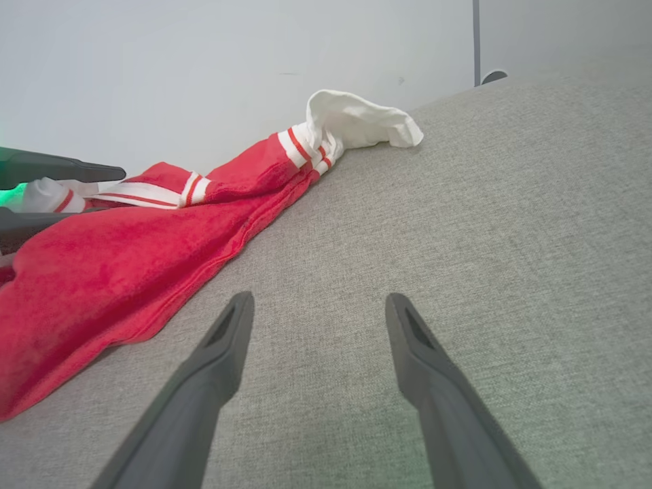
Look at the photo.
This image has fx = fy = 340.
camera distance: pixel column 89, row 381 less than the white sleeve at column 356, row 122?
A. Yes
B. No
A
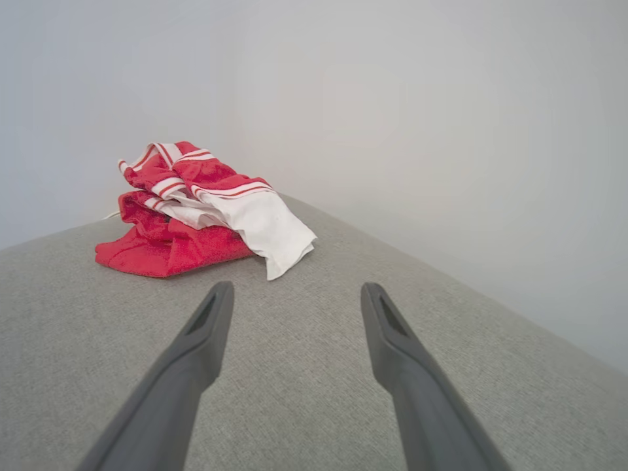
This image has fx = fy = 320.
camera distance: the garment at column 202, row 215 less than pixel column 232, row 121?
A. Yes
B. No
A
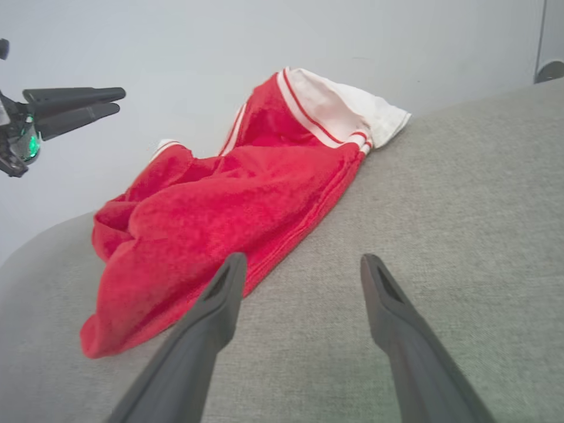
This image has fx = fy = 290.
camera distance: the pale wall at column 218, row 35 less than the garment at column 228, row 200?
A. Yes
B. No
B
